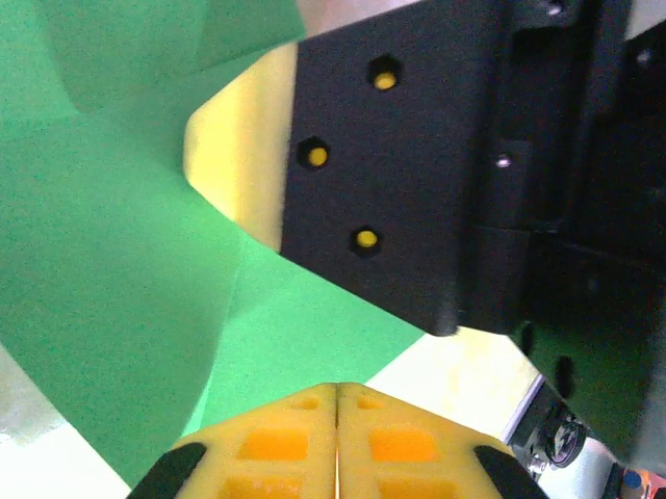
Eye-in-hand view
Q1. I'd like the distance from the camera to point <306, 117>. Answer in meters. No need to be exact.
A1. 0.07 m.

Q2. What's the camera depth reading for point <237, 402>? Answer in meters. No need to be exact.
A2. 0.12 m.

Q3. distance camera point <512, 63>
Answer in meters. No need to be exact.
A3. 0.07 m.

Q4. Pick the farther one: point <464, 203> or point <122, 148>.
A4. Point <122, 148>.

